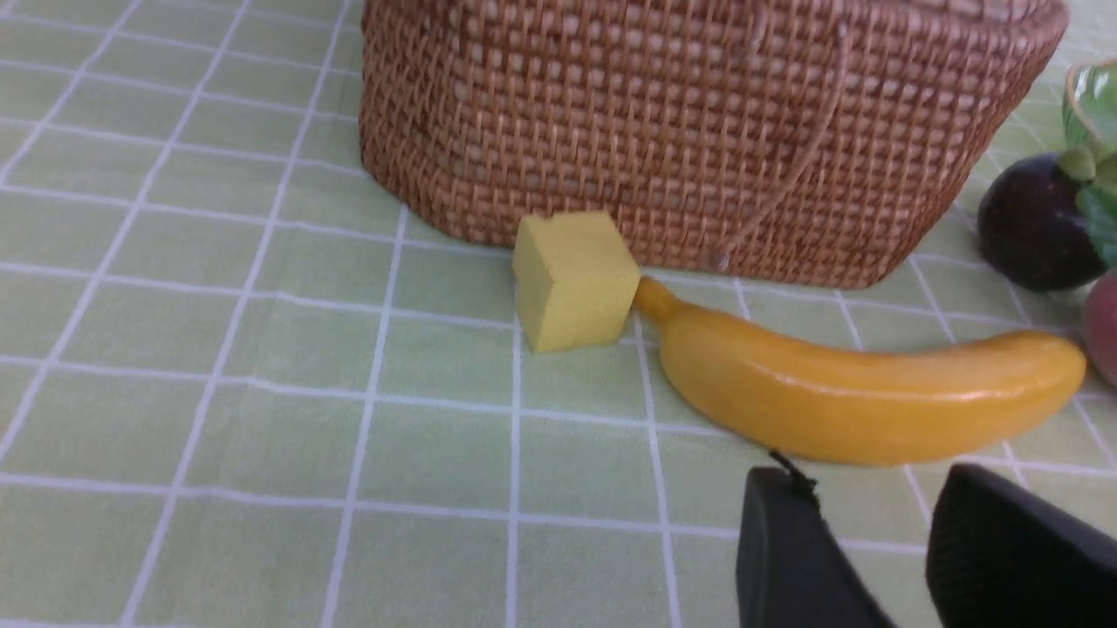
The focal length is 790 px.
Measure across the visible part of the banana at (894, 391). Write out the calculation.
True size: about 14.5 cm
Endpoints: (661, 359), (1053, 413)
Apparent size = sqrt((1053 - 661)^2 + (413 - 359)^2) = 396 px
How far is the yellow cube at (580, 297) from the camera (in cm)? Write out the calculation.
True size: about 4.8 cm
Endpoints: (570, 213), (586, 345)
Apparent size = sqrt((586 - 570)^2 + (345 - 213)^2) = 133 px
Distance from the camera = focal length * true size / apparent size = 790 * 4.8 / 133 = 28.5 cm
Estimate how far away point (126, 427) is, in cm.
22.4
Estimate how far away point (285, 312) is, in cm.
26.9
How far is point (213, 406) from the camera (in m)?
0.236
